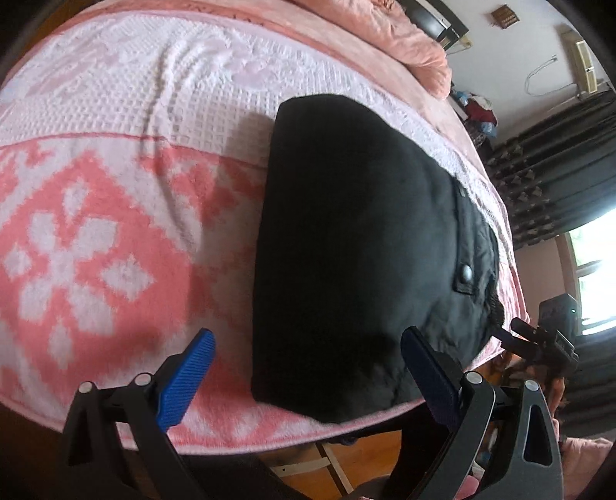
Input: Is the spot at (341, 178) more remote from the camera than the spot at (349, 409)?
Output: Yep.
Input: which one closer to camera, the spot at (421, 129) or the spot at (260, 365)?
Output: The spot at (260, 365).
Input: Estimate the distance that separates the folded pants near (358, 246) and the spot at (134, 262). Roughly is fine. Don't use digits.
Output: Fourteen centimetres.
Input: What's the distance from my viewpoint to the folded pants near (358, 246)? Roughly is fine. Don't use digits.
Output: Thirteen centimetres.
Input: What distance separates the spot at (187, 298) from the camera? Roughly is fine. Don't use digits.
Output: Fourteen centimetres.
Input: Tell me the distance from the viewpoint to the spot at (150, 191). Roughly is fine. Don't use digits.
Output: Fourteen centimetres.
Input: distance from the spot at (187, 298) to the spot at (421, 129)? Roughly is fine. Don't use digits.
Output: Fifty-five centimetres.
